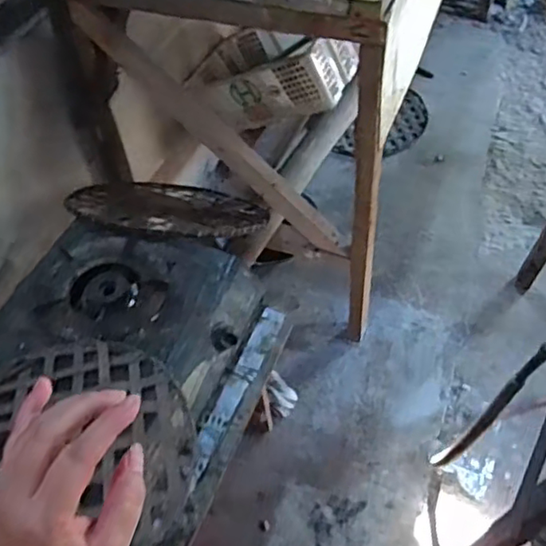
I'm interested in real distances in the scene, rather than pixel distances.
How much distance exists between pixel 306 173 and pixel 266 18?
0.569m

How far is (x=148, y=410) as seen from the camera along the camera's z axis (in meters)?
0.908

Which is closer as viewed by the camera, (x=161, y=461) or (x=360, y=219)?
(x=161, y=461)

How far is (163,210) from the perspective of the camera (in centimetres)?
127.8

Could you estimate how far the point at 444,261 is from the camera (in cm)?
175.6

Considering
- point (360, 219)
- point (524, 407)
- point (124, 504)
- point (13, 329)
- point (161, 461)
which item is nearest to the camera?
point (124, 504)

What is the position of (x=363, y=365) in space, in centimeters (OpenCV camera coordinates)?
(23.2, 23.7, 157.1)

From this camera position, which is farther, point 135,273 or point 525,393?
point 525,393

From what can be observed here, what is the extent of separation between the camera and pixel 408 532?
51.58 inches

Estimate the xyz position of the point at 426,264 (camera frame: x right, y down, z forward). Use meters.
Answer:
(0.443, -0.026, 1.756)

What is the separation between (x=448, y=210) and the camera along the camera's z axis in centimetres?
188.0

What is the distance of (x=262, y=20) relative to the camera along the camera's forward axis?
0.952 m

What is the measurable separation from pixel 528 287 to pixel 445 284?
0.217 m

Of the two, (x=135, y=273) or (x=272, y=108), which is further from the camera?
(x=272, y=108)

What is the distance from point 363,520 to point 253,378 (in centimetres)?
51.2

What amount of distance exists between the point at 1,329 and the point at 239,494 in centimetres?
65.4

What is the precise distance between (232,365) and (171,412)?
181mm

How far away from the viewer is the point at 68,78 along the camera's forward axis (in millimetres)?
1259

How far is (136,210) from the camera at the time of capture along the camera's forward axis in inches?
49.14

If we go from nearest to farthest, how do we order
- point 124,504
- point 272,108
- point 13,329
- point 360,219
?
1. point 124,504
2. point 13,329
3. point 360,219
4. point 272,108

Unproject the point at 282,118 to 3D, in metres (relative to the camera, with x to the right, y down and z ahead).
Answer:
(0.025, -0.400, 1.580)

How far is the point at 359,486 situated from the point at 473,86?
4.995ft

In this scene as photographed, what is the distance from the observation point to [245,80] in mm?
1548
